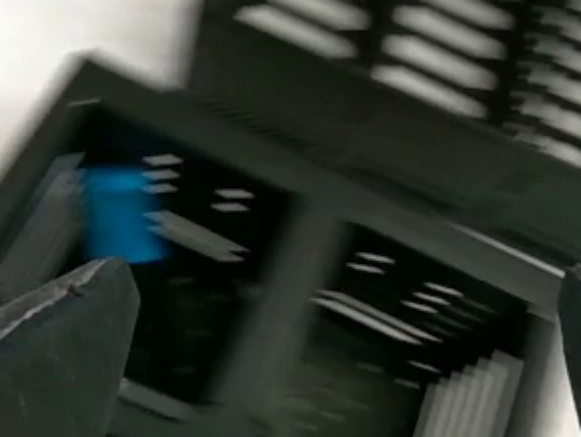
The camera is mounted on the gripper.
Is the spot at (63,95) nearer the camera than the spot at (373,183) is?
Answer:
Yes.
From where the camera stands, is the spot at (1,369) or the spot at (173,383) closer?
Answer:
The spot at (1,369).
Depth reading at the spot at (535,139) (centimeters)?
Answer:
Approximately 44.6 cm.
